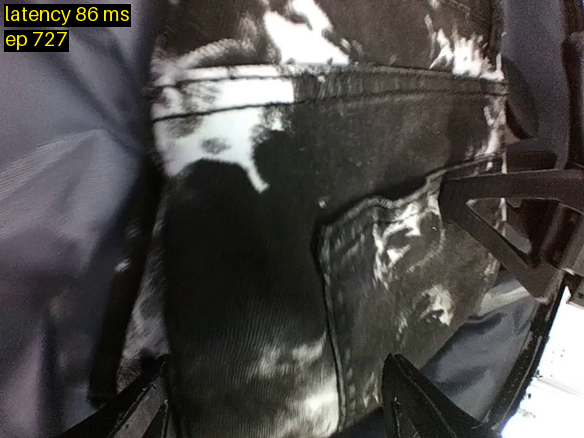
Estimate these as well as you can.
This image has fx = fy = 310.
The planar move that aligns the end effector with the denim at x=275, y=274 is 0.002m left and 0.042m up.
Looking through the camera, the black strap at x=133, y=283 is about 0.074m away.
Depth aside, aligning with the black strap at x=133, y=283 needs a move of 0.039m left and 0.039m up.
